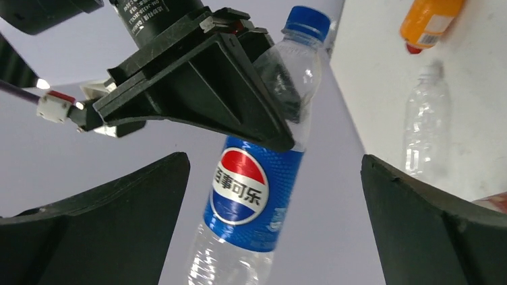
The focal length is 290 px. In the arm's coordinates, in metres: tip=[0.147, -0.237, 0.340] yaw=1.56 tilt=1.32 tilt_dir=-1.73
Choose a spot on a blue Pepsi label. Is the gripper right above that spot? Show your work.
Blue Pepsi label: at (257, 170)
Spot straight below the gripper: right of the picture
Gap right in the picture: about -0.026 m
Gap up in the picture: about -0.036 m
Picture right, in the arm's axes = (cos(yaw), sin(yaw)) = (cos(1.56), sin(1.56)) = (0.011, 1.000)
Picture up, in the arm's axes = (-sin(yaw), cos(yaw)) = (-1.000, 0.011)
Move = gap right * picture right + gap up * picture up = -0.026 * (0.011, 1.000) + (-0.036) * (-1.000, 0.011) = (0.036, -0.026) m
New position = tip + move = (0.147, -0.237) + (0.036, -0.026) = (0.183, -0.263) m
Distance to move = sqrt(0.036^2 + (-0.026)^2) = 0.044 m
Lined up (within 0.02 m)? 0.044 >= 0.02, so no
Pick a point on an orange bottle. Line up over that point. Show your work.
Orange bottle: at (439, 0)
Spot straight below the gripper: right of the picture
Gap right in the picture: about -0.262 m
Gap up in the picture: about -0.031 m
Picture right, in the arm's axes = (cos(yaw), sin(yaw)) = (cos(1.56), sin(1.56)) = (0.011, 1.000)
Picture up, in the arm's axes = (-sin(yaw), cos(yaw)) = (-1.000, 0.011)
Move = gap right * picture right + gap up * picture up = -0.262 * (0.011, 1.000) + (-0.031) * (-1.000, 0.011) = (0.028, -0.262) m
New position = tip + move = (0.147, -0.237) + (0.028, -0.262) = (0.175, -0.499) m
Distance to move = sqrt(0.028^2 + (-0.262)^2) = 0.263 m
Lined up before moving (within 0.02 m)? 0.263 >= 0.02, so no
